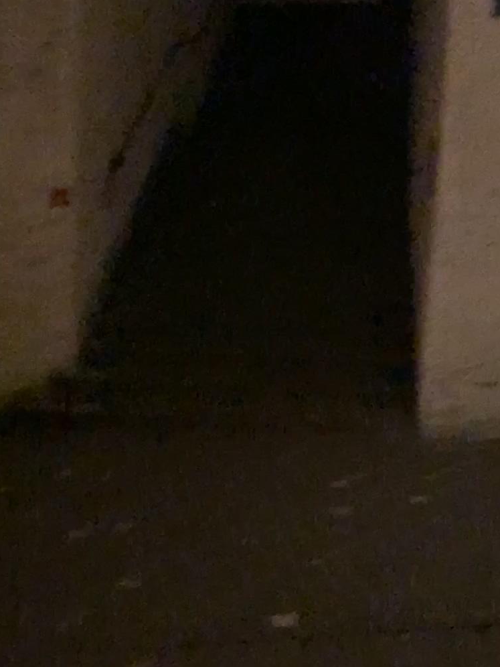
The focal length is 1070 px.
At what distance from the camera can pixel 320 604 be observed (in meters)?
4.26

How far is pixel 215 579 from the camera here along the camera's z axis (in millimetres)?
4545

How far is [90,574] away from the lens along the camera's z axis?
4596 millimetres

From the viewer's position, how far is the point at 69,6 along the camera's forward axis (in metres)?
2.31
